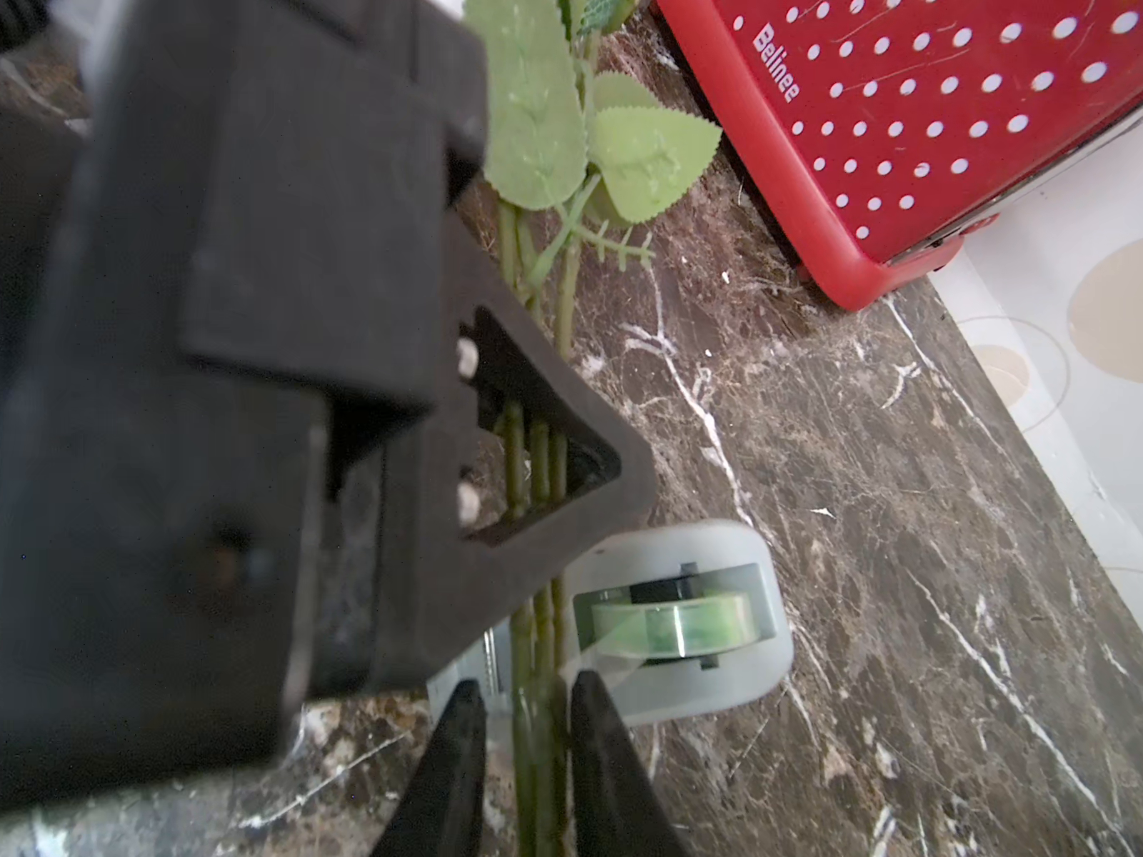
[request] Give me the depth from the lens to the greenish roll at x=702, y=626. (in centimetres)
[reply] In this image, the depth of the greenish roll at x=702, y=626 is roughly 13.6 cm.
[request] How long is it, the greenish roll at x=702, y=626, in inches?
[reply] The real-world length of the greenish roll at x=702, y=626 comes to approximately 1.9 in.
